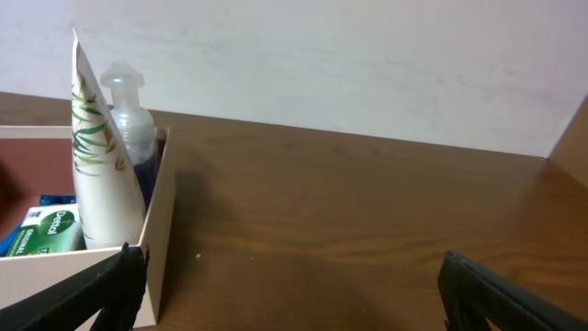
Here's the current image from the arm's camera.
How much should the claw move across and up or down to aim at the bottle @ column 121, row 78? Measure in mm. left by 153 / up by 31
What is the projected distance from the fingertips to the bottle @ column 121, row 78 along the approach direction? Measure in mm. 199
